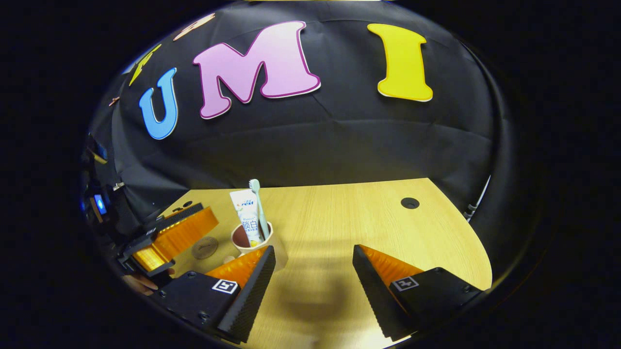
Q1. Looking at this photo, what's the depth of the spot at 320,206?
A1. 41.0 cm.

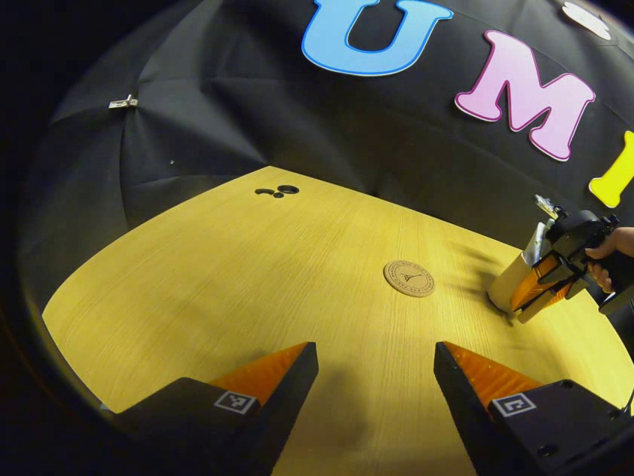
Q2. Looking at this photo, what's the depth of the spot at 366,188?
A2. 61.3 cm.

